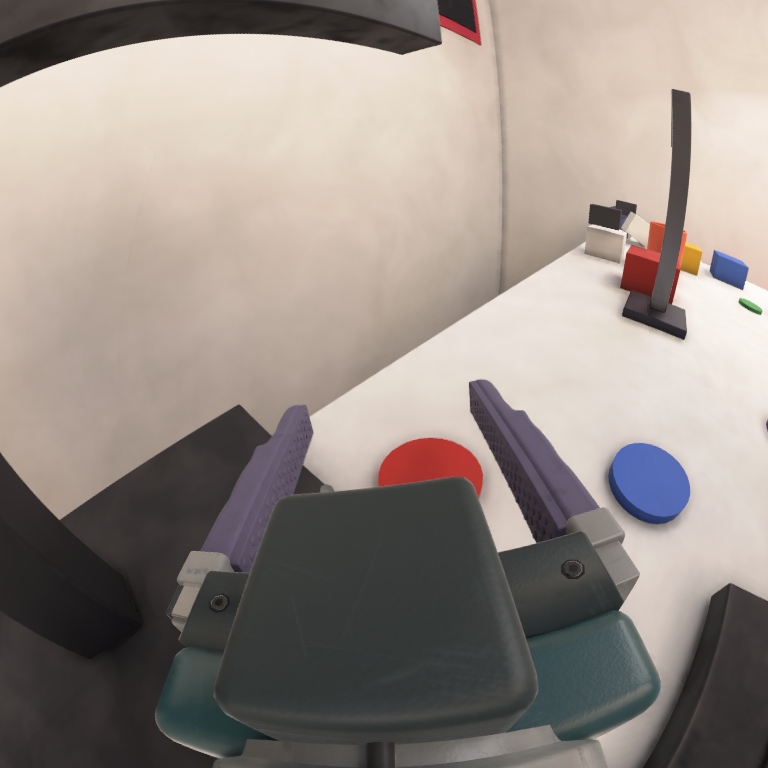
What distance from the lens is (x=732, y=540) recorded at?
11.2 centimetres

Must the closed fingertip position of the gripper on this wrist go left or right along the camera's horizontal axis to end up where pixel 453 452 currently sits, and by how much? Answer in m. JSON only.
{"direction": "right", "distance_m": 0.039}

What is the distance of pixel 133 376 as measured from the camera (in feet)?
2.299

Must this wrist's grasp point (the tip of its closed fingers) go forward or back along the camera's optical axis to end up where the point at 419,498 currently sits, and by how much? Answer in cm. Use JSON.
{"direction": "back", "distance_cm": 12.3}

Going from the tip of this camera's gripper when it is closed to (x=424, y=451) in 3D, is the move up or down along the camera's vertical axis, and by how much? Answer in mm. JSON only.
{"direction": "down", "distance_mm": 29}

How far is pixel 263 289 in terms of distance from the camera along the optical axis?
90.1 centimetres

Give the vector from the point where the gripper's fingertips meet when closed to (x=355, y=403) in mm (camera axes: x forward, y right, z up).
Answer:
(89, -24, -3)

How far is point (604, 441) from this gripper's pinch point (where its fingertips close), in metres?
0.155

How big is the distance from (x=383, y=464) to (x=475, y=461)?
2.13 inches

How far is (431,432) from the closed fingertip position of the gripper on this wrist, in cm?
6.7

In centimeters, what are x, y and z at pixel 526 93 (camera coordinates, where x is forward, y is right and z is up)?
(118.0, 73.0, 148.8)

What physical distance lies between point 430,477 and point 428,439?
3.0cm

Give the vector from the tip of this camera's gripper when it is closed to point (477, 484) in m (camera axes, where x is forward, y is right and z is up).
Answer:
(0.009, 0.049, -0.044)

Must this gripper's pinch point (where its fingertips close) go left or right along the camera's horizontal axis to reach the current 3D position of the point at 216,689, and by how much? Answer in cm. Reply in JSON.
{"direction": "left", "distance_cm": 1.9}

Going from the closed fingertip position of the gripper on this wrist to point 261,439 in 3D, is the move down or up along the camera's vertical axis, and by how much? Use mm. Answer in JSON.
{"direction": "down", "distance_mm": 24}

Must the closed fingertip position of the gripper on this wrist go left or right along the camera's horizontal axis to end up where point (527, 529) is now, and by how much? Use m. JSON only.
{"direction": "right", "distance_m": 0.074}

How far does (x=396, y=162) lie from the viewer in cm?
104.5

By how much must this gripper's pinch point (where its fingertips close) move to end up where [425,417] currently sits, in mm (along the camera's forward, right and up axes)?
(70, 27, -12)

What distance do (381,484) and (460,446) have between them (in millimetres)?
54

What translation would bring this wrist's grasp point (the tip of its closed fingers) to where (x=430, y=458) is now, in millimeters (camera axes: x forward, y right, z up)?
(28, 25, -32)
